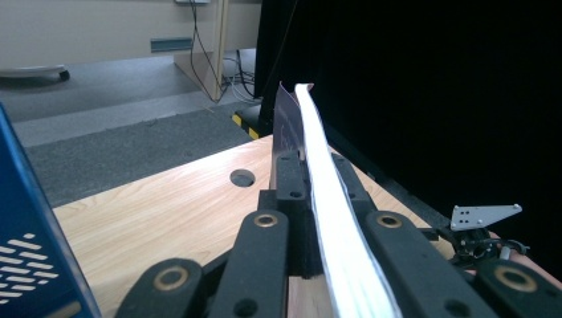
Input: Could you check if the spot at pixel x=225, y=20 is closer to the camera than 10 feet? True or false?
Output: true
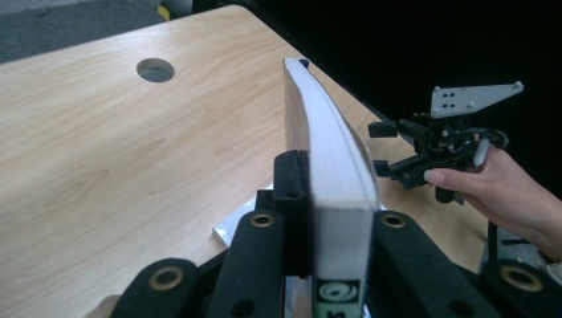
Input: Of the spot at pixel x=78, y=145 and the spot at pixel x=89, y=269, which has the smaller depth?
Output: spot at pixel x=89, y=269
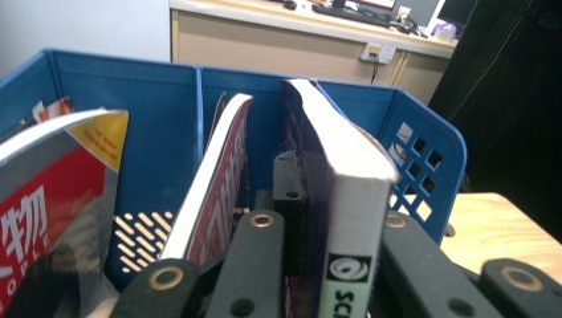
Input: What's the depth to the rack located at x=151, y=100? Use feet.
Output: 0.6
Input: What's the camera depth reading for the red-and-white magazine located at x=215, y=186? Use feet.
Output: 0.3
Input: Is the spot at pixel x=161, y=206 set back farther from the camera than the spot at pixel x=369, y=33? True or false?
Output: false
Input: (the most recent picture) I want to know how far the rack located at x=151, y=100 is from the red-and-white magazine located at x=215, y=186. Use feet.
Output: 0.4
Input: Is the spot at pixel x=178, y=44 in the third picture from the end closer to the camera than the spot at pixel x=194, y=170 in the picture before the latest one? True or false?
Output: false
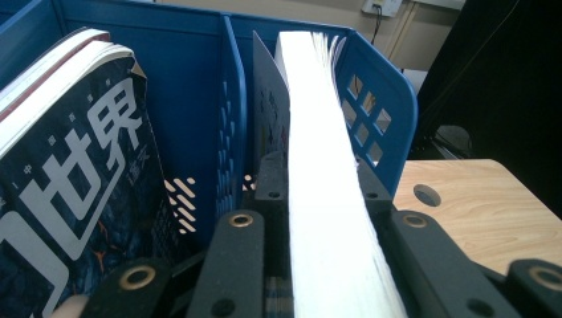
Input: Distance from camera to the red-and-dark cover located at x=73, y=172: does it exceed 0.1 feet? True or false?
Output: true
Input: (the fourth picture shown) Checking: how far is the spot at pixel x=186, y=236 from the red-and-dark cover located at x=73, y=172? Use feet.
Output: 0.7
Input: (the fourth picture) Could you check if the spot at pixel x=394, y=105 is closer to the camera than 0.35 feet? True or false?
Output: false
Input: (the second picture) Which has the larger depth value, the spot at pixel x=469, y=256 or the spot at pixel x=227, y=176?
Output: spot at pixel x=469, y=256
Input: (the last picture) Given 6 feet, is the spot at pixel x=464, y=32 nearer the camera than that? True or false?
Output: true
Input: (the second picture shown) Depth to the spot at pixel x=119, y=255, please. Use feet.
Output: 0.9
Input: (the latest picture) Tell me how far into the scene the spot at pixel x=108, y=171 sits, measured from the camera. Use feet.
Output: 0.4
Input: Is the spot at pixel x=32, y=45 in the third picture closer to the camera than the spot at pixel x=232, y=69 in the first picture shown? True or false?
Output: true
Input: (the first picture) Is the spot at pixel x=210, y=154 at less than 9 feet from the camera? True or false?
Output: true
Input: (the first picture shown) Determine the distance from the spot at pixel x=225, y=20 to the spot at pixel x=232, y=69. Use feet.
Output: 1.9
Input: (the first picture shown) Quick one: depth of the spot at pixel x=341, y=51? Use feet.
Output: 5.0
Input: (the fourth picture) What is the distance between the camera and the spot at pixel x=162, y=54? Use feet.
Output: 0.5
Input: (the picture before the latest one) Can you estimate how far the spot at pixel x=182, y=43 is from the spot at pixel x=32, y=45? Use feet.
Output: 1.9
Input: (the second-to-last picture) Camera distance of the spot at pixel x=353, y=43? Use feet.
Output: 4.7
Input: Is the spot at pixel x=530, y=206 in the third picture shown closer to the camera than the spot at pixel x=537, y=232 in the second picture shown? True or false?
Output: false
